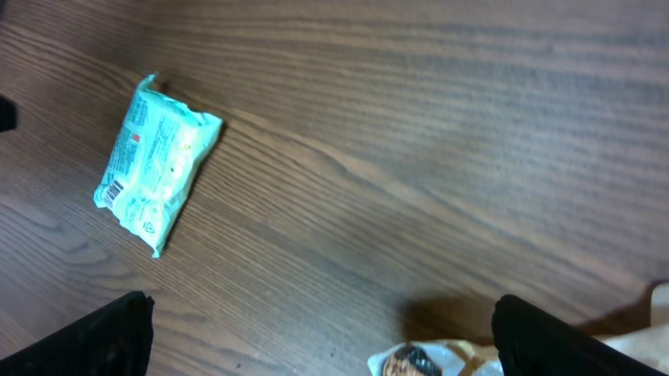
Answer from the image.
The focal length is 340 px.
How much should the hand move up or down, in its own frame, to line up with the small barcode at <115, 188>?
4.5 cm down
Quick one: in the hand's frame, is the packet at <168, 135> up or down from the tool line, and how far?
0.3 cm up
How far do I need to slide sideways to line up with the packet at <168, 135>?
12.0 cm left
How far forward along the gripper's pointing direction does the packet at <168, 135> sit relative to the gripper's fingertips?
16.7 cm
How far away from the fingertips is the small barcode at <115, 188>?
25.5 cm
